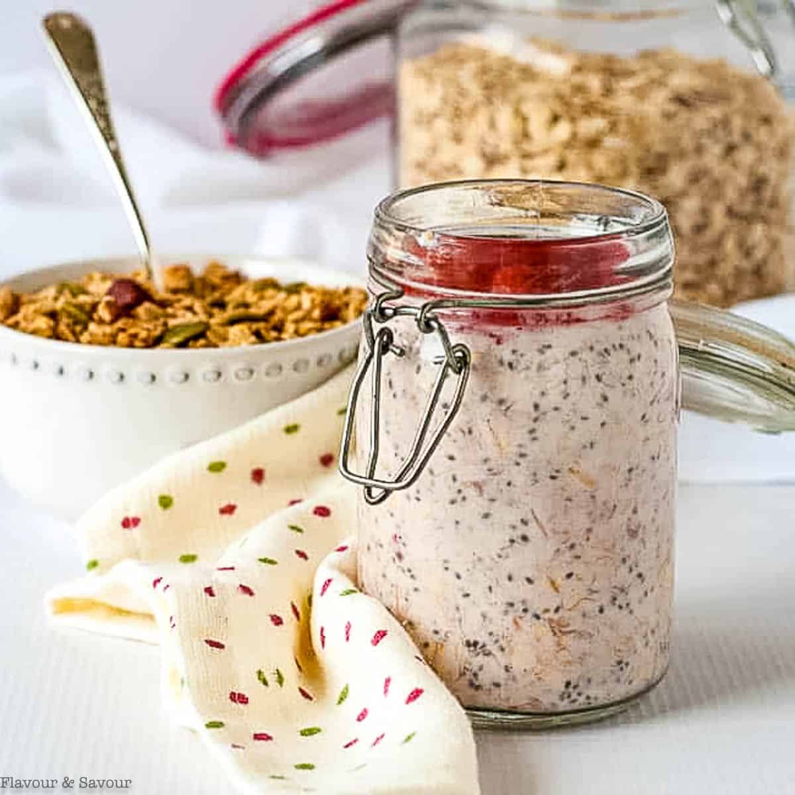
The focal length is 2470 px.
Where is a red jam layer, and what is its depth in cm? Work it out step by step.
Location: (521, 274)
Opposite edges: (405, 271), (629, 277)
Apparent span = sqrt((629 - 405)^2 + (277 - 271)^2) = 224 px
Actual span ≈ 5.4 cm
Distance from the camera = focal length * actual span / apparent span = 2470 * 5.4 / 224 = 59.5 cm
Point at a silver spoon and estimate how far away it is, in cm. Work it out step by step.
Location: (95, 108)
Opposite edges: (59, 11), (152, 281)
Apparent span = sqrt((152 - 59)^2 + (281 - 11)^2) = 286 px
Actual span ≈ 9.8 cm
Distance from the camera = focal length * actual span / apparent span = 2470 * 9.8 / 286 = 84.6 cm
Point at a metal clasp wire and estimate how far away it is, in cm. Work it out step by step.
Location: (374, 361)
Opposite edges: (382, 501), (414, 307)
Apparent span = sqrt((414 - 382)^2 + (501 - 307)^2) = 197 px
Actual span ≈ 4.7 cm
Distance from the camera = focal length * actual span / apparent span = 2470 * 4.7 / 197 = 58.9 cm
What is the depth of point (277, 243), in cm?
110.0
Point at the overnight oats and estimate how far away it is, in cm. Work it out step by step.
Location: (522, 444)
Opposite edges: (510, 185), (538, 722)
Apparent span = sqrt((538 - 510)^2 + (722 - 185)^2) = 538 px
Actual span ≈ 13.1 cm
Distance from the camera = focal length * actual span / apparent span = 2470 * 13.1 / 538 = 60.1 cm
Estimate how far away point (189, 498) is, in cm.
72.0
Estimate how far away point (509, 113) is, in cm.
92.1
